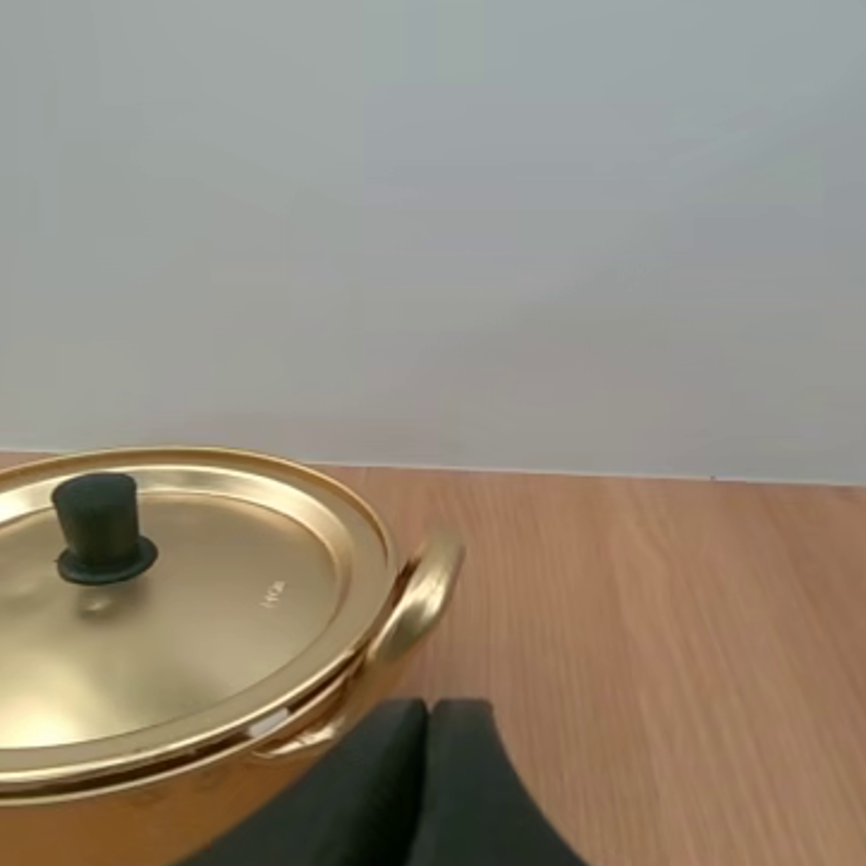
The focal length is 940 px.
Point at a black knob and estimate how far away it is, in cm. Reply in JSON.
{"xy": [99, 529], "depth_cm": 26.0}
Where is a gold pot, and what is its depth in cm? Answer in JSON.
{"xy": [87, 833], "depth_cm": 22.5}
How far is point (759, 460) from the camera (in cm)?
50.6
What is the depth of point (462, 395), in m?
0.48
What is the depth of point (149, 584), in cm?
26.5
